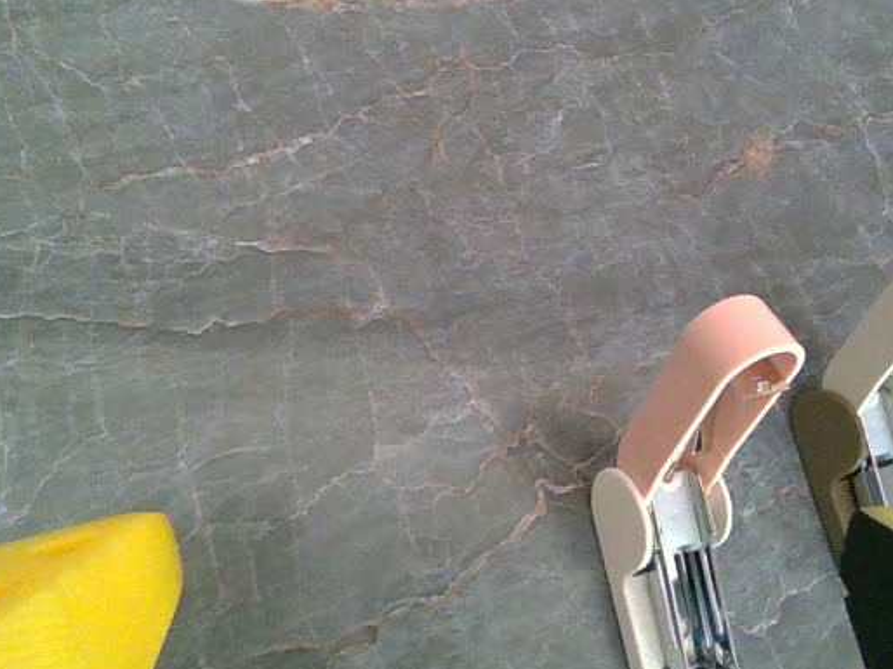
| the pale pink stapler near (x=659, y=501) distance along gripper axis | 6.4cm |
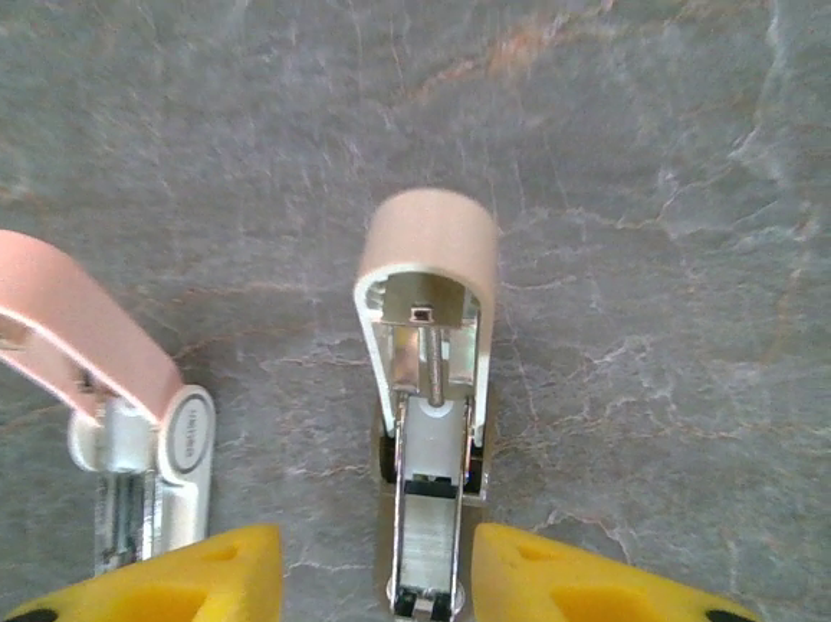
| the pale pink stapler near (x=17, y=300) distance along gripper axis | 2.0cm |
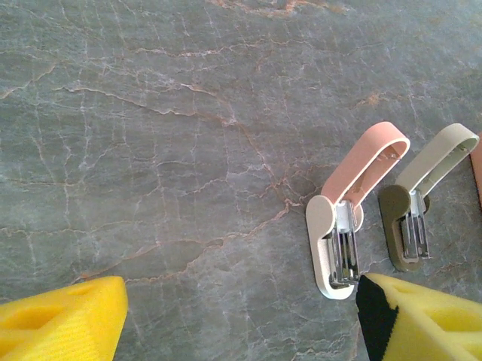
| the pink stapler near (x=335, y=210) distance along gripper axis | 8.9cm |
